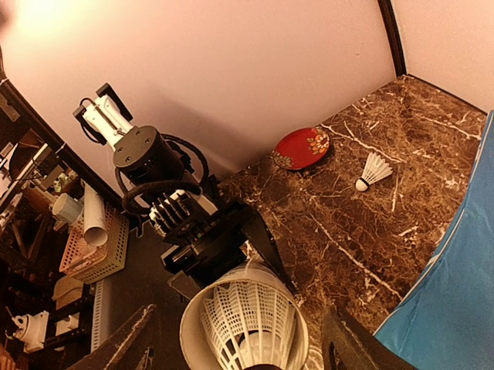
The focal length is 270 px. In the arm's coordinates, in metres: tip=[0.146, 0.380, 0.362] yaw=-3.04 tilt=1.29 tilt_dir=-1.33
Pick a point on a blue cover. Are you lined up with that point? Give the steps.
Blue cover: pixel (440, 327)
Going straight down, the gripper lands at: (265, 333)
Gap right in the picture ~ 0.156 m
Gap up in the picture ~ 0.021 m
Picture right, in the arm's axes = (cos(yaw), sin(yaw)) = (cos(-3.04), sin(-3.04)) = (-0.995, -0.101)
Picture up, in the arm's axes = (-sin(yaw), cos(yaw)) = (0.101, -0.995)
Move = gap right * picture right + gap up * picture up = 0.156 * (-0.995, -0.101) + 0.021 * (0.101, -0.995) = (-0.153, -0.037) m
Target = tip + move = (0.146, 0.380) + (-0.153, -0.037) = (-0.007, 0.343) m
Distance to move = sqrt((-0.153)**2 + (-0.037)**2) = 0.157 m
Lined up (within 0.02 m)? 0.157 >= 0.02, so no
